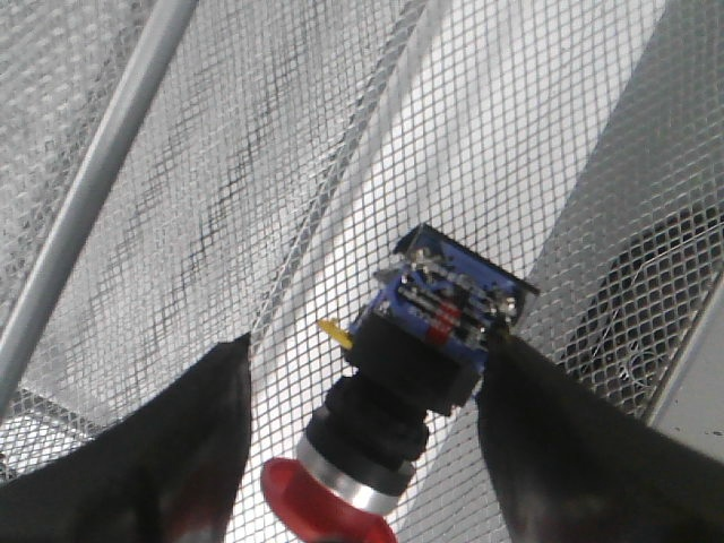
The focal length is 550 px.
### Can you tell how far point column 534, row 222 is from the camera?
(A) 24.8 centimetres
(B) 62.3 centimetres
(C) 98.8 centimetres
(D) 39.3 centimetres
A

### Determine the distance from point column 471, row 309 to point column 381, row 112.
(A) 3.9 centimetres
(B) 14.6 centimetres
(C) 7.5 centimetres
B

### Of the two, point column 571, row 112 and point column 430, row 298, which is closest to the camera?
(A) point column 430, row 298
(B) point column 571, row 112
A

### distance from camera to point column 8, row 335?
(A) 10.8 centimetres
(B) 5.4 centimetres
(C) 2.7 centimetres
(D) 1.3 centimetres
A

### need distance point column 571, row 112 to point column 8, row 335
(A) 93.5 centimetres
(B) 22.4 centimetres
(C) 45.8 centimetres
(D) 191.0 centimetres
B

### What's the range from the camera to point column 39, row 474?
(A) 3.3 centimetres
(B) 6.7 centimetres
B

